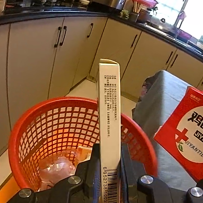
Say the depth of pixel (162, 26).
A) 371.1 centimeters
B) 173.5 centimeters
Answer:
B) 173.5 centimeters
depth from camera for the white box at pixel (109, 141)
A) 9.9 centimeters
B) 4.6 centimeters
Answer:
A) 9.9 centimeters
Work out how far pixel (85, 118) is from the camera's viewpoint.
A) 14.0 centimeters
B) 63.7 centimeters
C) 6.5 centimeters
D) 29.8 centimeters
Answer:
D) 29.8 centimeters
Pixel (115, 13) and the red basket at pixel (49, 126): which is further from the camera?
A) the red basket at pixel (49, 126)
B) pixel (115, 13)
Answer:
B) pixel (115, 13)
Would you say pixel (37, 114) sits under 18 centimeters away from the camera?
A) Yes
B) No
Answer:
B) No
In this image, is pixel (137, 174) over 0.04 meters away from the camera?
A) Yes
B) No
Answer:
A) Yes
